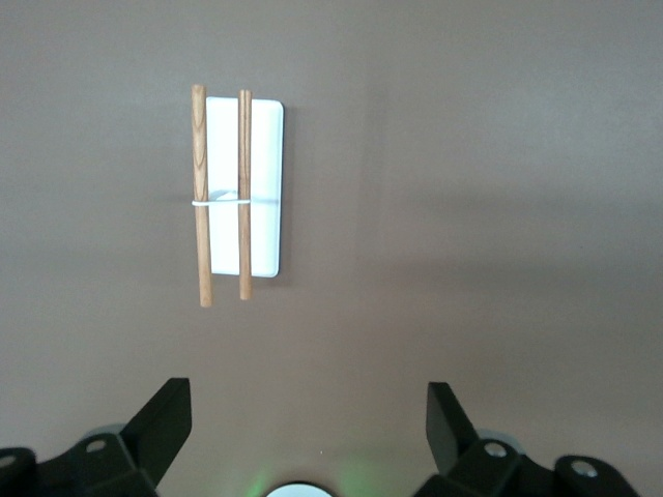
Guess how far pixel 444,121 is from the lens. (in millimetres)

Roughly 526 millimetres.

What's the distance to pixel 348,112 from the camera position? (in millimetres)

Around 527 millimetres.

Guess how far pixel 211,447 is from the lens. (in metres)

About 0.668 metres.

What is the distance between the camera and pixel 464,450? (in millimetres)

Somewhere near 112 millimetres.

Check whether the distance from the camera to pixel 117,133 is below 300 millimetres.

No.

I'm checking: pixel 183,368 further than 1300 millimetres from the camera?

No.

